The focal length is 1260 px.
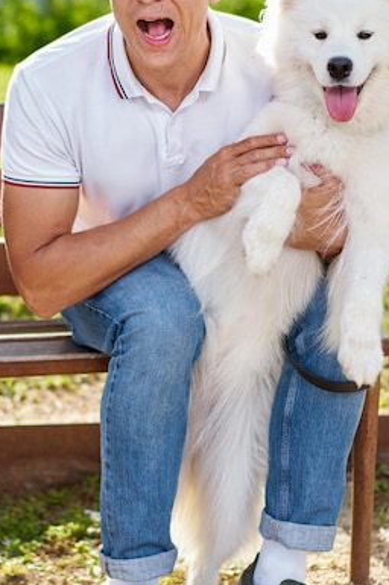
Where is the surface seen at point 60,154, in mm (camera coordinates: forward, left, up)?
(2943, 314, 323)

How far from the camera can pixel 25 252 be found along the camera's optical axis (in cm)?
293

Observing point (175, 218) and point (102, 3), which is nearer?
point (175, 218)

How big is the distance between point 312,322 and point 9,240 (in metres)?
0.73

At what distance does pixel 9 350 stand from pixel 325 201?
2.78 feet

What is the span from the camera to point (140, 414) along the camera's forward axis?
107 inches

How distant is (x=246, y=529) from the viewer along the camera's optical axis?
119 inches

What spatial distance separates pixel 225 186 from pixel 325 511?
79 cm

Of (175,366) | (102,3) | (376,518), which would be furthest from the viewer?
(102,3)

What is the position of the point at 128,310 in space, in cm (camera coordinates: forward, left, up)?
(279, 15, -4)

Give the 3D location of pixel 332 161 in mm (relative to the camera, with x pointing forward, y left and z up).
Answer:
(2995, -327, 311)

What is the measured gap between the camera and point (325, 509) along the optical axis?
9.65 feet

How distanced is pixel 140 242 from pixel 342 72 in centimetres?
60

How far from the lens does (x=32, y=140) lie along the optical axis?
291 centimetres

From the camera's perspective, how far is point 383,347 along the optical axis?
9.92ft

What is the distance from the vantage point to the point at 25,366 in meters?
3.00

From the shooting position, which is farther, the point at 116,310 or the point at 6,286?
the point at 6,286

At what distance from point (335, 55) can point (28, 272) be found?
0.86m

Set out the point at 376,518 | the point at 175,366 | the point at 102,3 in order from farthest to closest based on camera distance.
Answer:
1. the point at 102,3
2. the point at 376,518
3. the point at 175,366

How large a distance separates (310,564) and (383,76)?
129 cm

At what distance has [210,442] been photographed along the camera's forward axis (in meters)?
3.01

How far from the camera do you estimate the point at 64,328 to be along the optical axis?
3.55 m

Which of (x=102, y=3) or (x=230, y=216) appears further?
(x=102, y=3)
